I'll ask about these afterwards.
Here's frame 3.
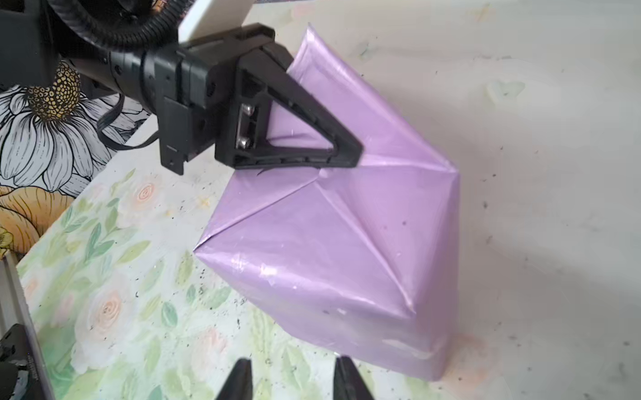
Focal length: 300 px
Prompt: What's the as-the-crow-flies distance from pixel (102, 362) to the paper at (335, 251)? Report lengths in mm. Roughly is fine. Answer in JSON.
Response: {"answer_mm": 354}

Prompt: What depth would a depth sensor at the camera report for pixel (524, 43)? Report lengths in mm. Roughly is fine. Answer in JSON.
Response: {"answer_mm": 360}

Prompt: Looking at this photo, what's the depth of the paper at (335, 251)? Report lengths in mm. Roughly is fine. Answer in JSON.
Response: {"answer_mm": 149}

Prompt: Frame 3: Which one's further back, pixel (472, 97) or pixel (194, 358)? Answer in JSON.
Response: {"answer": "pixel (472, 97)"}

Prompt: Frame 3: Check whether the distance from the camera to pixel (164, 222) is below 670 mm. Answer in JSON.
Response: {"answer": true}

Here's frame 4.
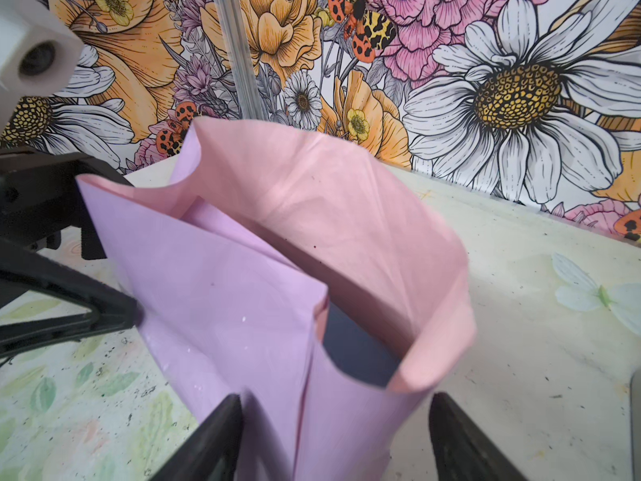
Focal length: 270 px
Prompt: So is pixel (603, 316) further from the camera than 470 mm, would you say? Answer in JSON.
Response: {"answer": false}

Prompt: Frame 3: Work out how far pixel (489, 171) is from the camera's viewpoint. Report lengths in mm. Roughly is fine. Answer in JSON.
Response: {"answer_mm": 296}

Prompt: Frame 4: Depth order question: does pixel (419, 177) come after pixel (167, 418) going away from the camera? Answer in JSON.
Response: {"answer": true}

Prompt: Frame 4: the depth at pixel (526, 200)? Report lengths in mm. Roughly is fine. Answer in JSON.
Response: {"answer_mm": 428}

